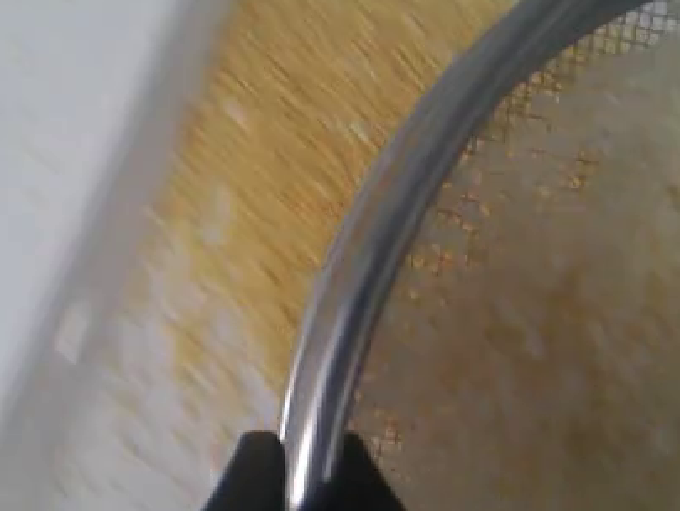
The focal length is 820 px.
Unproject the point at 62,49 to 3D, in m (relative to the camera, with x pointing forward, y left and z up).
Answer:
(0.208, 0.070, 0.052)

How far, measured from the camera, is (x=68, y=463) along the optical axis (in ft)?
0.643

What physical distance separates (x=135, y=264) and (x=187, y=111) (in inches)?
1.65

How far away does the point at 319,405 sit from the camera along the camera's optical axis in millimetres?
101

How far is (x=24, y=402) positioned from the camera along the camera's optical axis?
19.4 centimetres

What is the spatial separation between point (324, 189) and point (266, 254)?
2.4cm

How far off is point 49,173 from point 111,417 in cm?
6.3

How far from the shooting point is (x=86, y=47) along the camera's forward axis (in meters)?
0.209

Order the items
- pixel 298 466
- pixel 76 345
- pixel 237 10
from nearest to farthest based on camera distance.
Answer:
pixel 298 466 < pixel 76 345 < pixel 237 10

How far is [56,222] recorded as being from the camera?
7.92 inches

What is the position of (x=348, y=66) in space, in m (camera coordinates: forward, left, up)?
(0.227, -0.002, 0.051)

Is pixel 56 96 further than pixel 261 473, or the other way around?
pixel 56 96

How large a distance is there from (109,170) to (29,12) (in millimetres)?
45

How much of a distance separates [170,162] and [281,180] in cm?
2.9

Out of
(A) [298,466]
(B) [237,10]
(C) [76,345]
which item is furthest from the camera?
(B) [237,10]

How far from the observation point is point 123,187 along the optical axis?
20.5 centimetres

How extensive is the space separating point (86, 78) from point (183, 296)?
0.200ft

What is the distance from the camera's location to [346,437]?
110mm

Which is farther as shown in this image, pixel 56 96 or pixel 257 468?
pixel 56 96

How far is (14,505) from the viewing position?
0.628 ft

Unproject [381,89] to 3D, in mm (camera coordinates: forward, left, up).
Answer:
(229, -11, 45)

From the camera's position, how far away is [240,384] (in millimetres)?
209

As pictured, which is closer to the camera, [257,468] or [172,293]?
[257,468]
